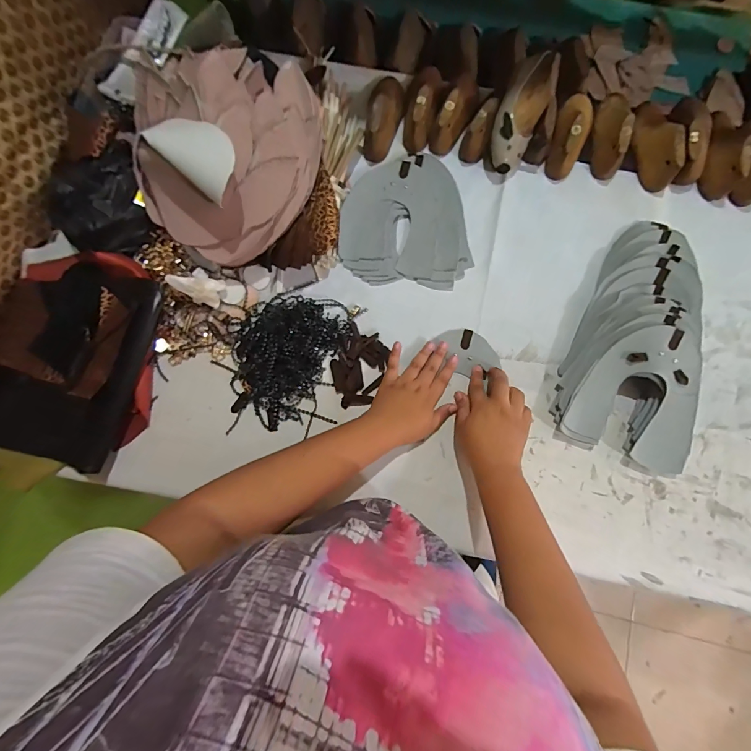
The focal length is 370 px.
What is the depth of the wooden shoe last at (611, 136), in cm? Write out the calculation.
Endpoints: (620, 94), (602, 180)
Actual span ≈ 13.0 cm
Apparent span = √((620 − 602)² + (180 − 94)²) = 88 px
Distance = focal length × actual span ÷ apparent span = 370 × 13.0 ÷ 88 = 54.7 cm
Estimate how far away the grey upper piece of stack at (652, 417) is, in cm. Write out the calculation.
Endpoints: (652, 325), (652, 474)
Actual span ≈ 18.7 cm
Apparent span = 474 − 325 = 149 px
Distance = focal length × actual span ÷ apparent span = 370 × 18.7 ÷ 149 = 46.4 cm
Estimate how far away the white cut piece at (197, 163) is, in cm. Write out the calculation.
Endpoints: (141, 132), (221, 203)
Actual span ≈ 11.3 cm
Apparent span = √((221 − 141)² + (203 − 132)²) = 107 px
Distance = focal length × actual span ÷ apparent span = 370 × 11.3 ÷ 107 = 39.1 cm
